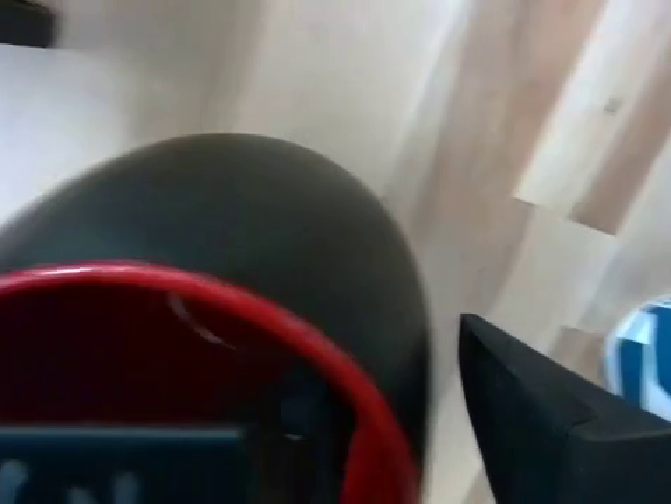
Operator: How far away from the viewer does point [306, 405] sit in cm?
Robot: Approximately 6.4 centimetres
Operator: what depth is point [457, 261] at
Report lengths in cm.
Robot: Approximately 17.0 centimetres
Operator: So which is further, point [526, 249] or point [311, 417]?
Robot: Point [526, 249]
